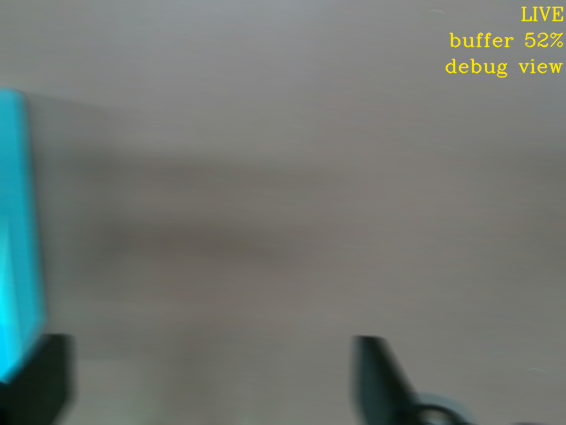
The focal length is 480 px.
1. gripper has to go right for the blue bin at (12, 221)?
no
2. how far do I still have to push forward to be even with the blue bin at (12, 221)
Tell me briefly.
Something like 35.3 cm.
